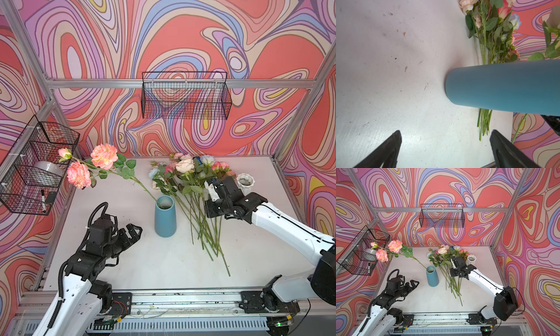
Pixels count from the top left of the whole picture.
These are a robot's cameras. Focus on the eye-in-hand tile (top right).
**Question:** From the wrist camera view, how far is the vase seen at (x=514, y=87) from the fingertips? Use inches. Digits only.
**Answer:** 4.7

